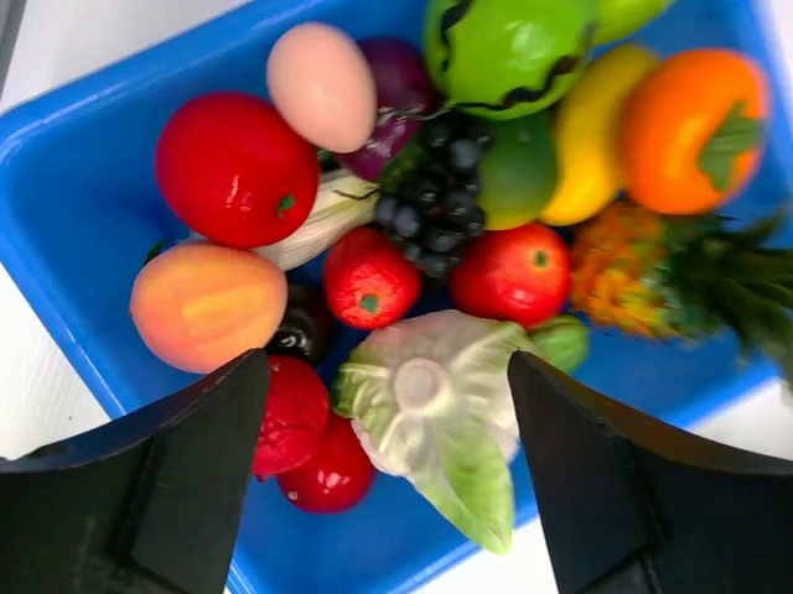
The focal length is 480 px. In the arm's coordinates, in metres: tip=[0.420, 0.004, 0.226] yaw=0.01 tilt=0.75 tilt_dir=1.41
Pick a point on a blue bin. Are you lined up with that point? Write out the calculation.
Blue bin: pixel (74, 161)
Spot straight below the gripper: (355, 299)
Error right in the picture ~ -0.137 m
Error up in the picture ~ 0.073 m
Picture right, in the arm's axes = (cos(yaw), sin(yaw)) = (cos(0.01), sin(0.01)) = (1.000, 0.010)
Picture up, in the arm's axes = (-sin(yaw), cos(yaw)) = (-0.010, 1.000)
Move = error right * picture right + error up * picture up = -0.137 * (1.000, 0.010) + 0.073 * (-0.010, 1.000) = (-0.138, 0.072) m
Goal = tip + move = (0.420, 0.004) + (-0.138, 0.072) = (0.282, 0.076) m
Distance to move = sqrt((-0.138)**2 + 0.072**2) = 0.156 m
Lined up (within 0.02 m)? 0.156 >= 0.02, so no
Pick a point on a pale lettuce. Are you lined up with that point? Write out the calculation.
Pale lettuce: pixel (434, 421)
Spot straight below the gripper: (355, 299)
Error right in the picture ~ 0.039 m
Error up in the picture ~ -0.061 m
Picture right, in the arm's axes = (cos(yaw), sin(yaw)) = (cos(0.01), sin(0.01)) = (1.000, 0.010)
Picture up, in the arm's axes = (-sin(yaw), cos(yaw)) = (-0.010, 1.000)
Move = error right * picture right + error up * picture up = 0.039 * (1.000, 0.010) + (-0.061) * (-0.010, 1.000) = (0.040, -0.061) m
Goal = tip + move = (0.420, 0.004) + (0.040, -0.061) = (0.460, -0.057) m
Distance to move = sqrt(0.040**2 + (-0.061)**2) = 0.073 m
Lined up (within 0.02 m)? 0.073 >= 0.02, so no
